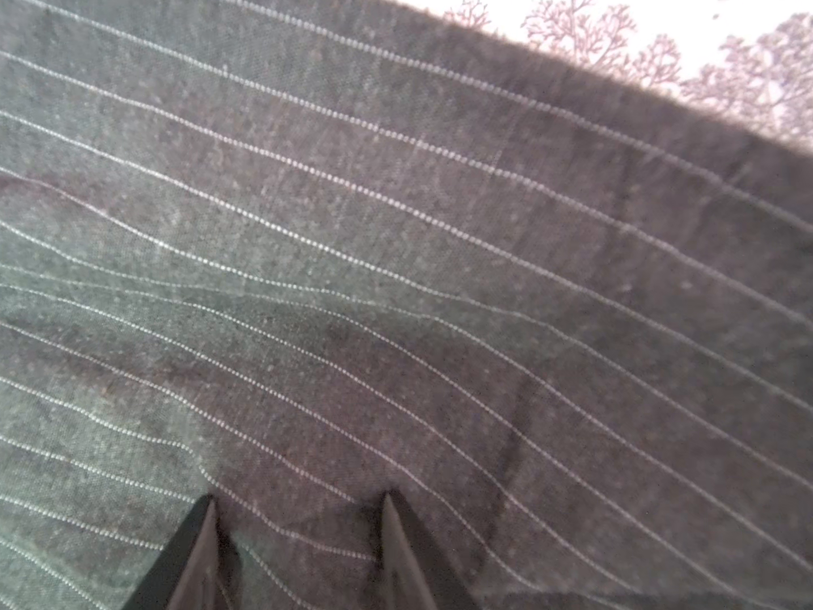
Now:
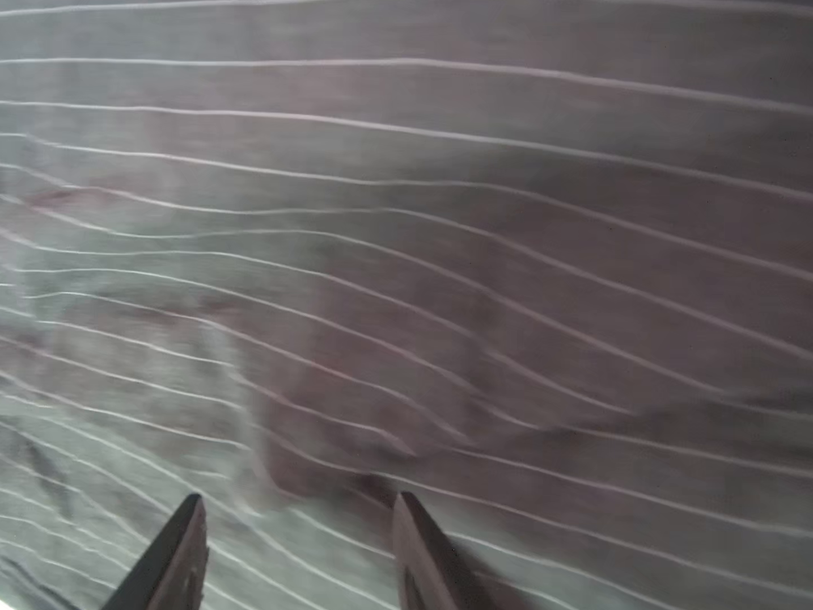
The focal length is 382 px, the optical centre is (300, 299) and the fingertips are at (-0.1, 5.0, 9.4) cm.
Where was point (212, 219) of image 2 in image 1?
[220, 278]
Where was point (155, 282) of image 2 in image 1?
[98, 322]
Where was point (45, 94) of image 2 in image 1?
out of view
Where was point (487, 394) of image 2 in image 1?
[492, 540]
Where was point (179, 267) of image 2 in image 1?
[140, 312]
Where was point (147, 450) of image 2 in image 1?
[60, 559]
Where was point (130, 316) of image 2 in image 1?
[54, 363]
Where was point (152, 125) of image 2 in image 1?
[161, 135]
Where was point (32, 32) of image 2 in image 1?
out of view
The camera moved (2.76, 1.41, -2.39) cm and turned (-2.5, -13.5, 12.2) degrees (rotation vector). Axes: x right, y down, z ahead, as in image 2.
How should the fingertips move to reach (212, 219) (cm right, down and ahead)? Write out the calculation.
In image 1: (220, 278)
Lens distortion: small
With the camera's turn undone = (220, 278) rotated by (2.5, 13.5, -12.2) degrees = (306, 270)
Shift in x = 306 - 212 = 94 px
Pixels from centre = 306 - 300 = 6 px
Depth = (focal length · move right - pixels from centre · move ahead) / shift = (382 · 2.76 - 6 · (-2.39)) / 94 = (1054.32 - (-14.34)) / 94 = 1068.66 / 94 = 11.4 cm
Right of the camera ≈ -2.6 cm
Down from the camera ≈ -2.2 cm
From the fingertips = (right, down, depth) - fingertips = (-2.6, -2.2, 11.4) - (-0.1, 5.0, 9.4) = (-2.5, -7.2, 2.0) cm
If I closed now, would that point be between the fingertips? no
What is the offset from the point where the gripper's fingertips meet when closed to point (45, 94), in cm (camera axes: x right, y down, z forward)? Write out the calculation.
In image 1: out of view, so can't triangulate
Depth ≈ 12.7 cm
Right of the camera ≈ -8.5 cm
Down from the camera ≈ -6.4 cm
From the fingertips = (right, down, depth) - fingertips = (-8.5, -6.4, 12.7) - (-0.1, 5.0, 9.4) = (-8.4, -11.4, 3.3) cm
If I closed now, would that point be between the fingertips? no
